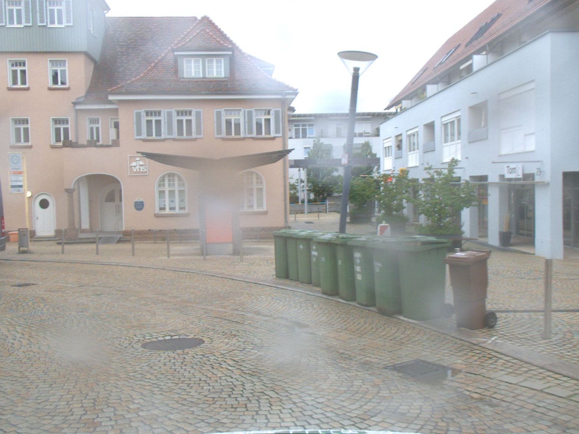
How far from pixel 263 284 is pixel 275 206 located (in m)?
17.7

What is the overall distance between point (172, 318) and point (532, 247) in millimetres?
18300

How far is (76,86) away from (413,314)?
93.5 ft

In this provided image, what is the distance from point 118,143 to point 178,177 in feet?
11.0

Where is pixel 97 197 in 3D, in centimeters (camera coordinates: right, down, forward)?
(-1067, -105, 3241)

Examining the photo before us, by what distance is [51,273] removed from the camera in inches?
685

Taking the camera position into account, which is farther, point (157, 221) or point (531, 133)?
point (157, 221)

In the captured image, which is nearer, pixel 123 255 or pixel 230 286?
pixel 230 286

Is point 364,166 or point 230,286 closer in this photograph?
point 230,286

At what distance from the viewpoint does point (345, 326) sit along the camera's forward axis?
843 centimetres

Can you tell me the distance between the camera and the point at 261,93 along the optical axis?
2956 centimetres

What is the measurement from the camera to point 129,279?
1539cm

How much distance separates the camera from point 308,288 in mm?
11861

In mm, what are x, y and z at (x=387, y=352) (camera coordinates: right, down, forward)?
(1142, 1518, 6851)

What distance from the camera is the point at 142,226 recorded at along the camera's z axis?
29.7m

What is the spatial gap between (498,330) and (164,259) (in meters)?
14.1

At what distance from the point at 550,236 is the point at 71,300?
52.0 feet

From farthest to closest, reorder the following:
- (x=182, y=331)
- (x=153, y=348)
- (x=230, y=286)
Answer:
(x=230, y=286) > (x=182, y=331) > (x=153, y=348)

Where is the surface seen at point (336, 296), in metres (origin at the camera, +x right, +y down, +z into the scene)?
(0.85, 1.37, 10.57)

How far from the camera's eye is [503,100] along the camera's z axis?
2411cm

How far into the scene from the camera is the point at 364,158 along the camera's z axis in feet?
240

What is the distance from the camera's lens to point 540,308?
9.09m

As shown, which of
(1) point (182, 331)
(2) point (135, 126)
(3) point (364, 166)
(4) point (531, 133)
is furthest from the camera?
(3) point (364, 166)
